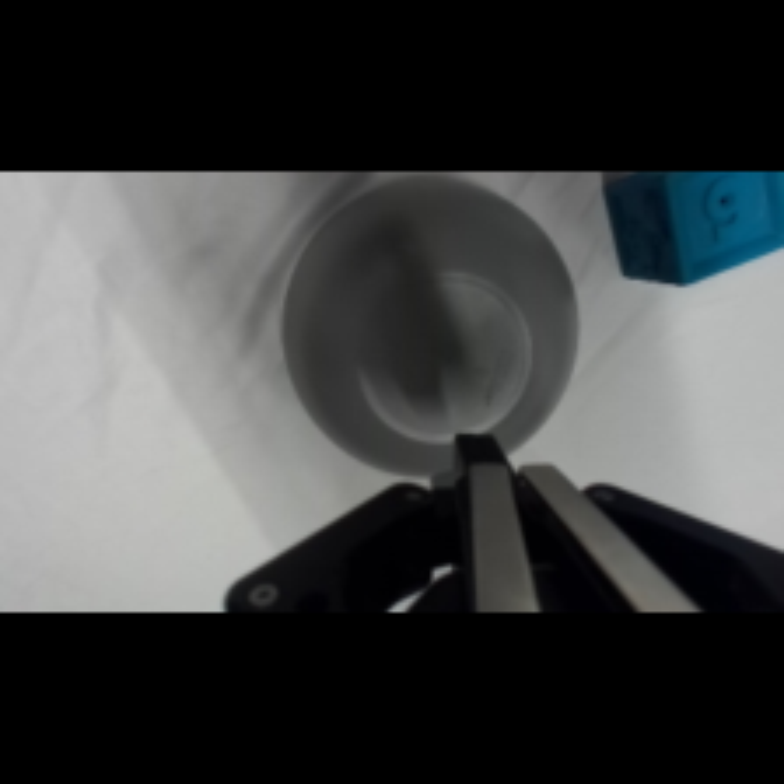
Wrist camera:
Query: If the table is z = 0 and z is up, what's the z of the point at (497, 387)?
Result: It's 66 mm up.
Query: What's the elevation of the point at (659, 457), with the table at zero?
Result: It's 0 mm up.
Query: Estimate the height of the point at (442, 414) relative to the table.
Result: Its height is 67 mm.
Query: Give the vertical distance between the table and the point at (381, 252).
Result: Its height is 51 mm.
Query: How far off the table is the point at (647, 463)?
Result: It's 0 mm up.
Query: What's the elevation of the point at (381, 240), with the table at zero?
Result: Its height is 46 mm.
